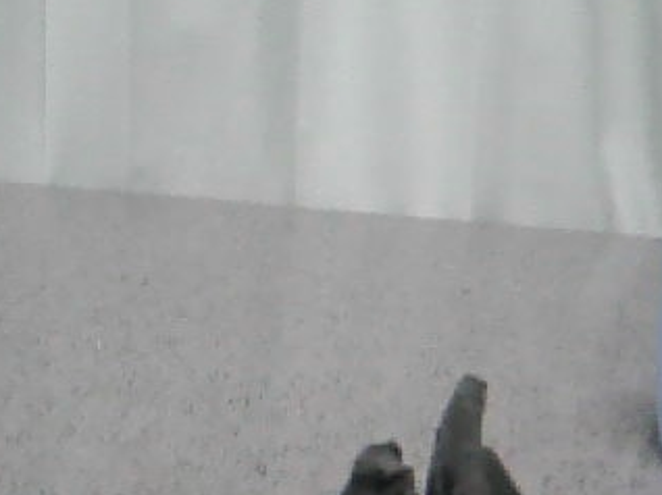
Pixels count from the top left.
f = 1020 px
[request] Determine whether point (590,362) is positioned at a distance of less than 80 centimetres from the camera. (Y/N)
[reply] Y
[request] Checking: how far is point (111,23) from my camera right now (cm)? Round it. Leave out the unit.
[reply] 76
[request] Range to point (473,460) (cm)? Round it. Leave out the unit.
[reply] 11
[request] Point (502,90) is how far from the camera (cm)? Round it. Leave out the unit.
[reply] 77
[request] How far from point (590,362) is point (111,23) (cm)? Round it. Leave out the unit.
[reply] 44
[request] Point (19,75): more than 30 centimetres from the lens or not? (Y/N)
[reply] Y
